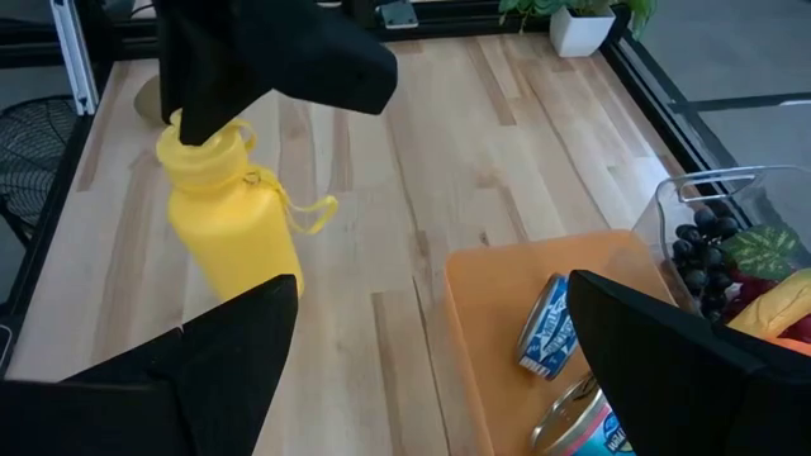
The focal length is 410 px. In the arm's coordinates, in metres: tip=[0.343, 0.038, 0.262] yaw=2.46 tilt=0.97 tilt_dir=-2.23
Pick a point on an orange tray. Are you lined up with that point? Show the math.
Orange tray: at (497, 276)
Spot straight below the gripper: (423, 440)
Gap right in the image ~ 0.074 m
Gap up in the image ~ 0.140 m
Image right, in the arm's axes = (cos(yaw), sin(yaw)) = (cos(2.46), sin(2.46)) = (-0.777, 0.630)
Image up, in the arm's axes = (-sin(yaw), cos(yaw)) = (-0.630, -0.777)
Move = gap right * image right + gap up * image up = 0.074 * (-0.777, 0.630) + 0.140 * (-0.630, -0.777) = (-0.146, -0.062) m
Goal = tip + move = (0.343, 0.038) + (-0.146, -0.062) = (0.197, -0.024) m
Distance to move = sqrt((-0.146)**2 + (-0.062)**2) = 0.159 m
Lined up (within 0.02 m)? 0.159 >= 0.02, so no
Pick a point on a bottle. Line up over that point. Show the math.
Bottle: at (232, 208)
Spot straight below the gripper: (423, 440)
Gap right in the image ~ -0.119 m
Gap up in the image ~ 0.106 m
Image right, in the arm's axes = (cos(yaw), sin(yaw)) = (cos(2.46), sin(2.46)) = (-0.777, 0.630)
Image up, in the arm's axes = (-sin(yaw), cos(yaw)) = (-0.630, -0.777)
Move = gap right * image right + gap up * image up = -0.119 * (-0.777, 0.630) + 0.106 * (-0.630, -0.777) = (0.026, -0.157) m
Goal = tip + move = (0.343, 0.038) + (0.026, -0.157) = (0.369, -0.119) m
Distance to move = sqrt(0.026**2 + (-0.157)**2) = 0.159 m
Lined up to begin with (within 0.02 m)? 0.159 >= 0.02, so no
